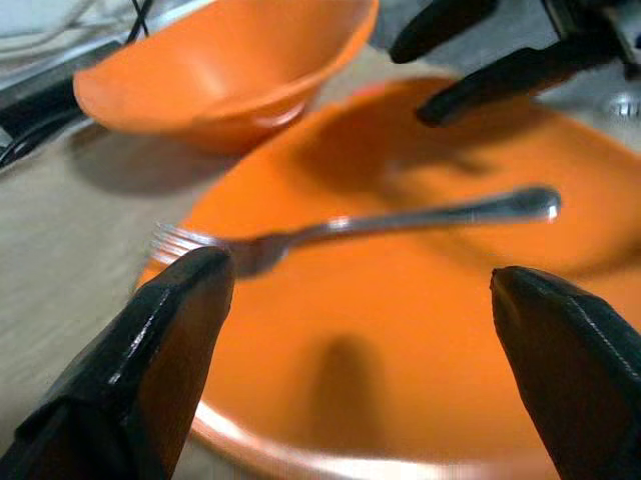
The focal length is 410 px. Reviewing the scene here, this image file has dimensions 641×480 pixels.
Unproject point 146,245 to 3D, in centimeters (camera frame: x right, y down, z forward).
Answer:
(-9.8, 0.2, 22.2)

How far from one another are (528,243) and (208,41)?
279 millimetres

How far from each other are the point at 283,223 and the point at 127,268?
0.289 ft

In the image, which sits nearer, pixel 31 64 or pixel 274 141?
pixel 274 141

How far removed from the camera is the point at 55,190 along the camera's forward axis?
10.96 inches

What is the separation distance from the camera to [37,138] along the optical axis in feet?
1.090

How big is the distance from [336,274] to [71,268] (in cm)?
15.4

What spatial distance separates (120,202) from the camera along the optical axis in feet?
0.842

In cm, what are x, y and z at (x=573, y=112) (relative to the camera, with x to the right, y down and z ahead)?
(13.2, -6.8, 21.2)

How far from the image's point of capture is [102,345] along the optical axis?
62 mm

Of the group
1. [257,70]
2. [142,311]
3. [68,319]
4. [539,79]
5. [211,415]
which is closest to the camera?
[142,311]

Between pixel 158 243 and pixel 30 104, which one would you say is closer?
pixel 158 243

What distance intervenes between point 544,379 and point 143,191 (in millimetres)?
247

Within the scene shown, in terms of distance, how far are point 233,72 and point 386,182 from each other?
7.29 inches

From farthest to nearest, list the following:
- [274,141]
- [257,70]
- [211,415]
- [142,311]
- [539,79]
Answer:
[257,70] → [274,141] → [539,79] → [211,415] → [142,311]

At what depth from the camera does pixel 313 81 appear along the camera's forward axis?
201 millimetres

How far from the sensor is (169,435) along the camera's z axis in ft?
0.225

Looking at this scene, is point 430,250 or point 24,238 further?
point 24,238

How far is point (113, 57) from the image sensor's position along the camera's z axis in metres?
0.279

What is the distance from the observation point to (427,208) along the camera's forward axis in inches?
7.52

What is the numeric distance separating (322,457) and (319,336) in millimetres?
43

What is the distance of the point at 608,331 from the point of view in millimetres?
65

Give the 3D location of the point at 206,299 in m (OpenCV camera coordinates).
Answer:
(-0.024, 0.012, 0.084)
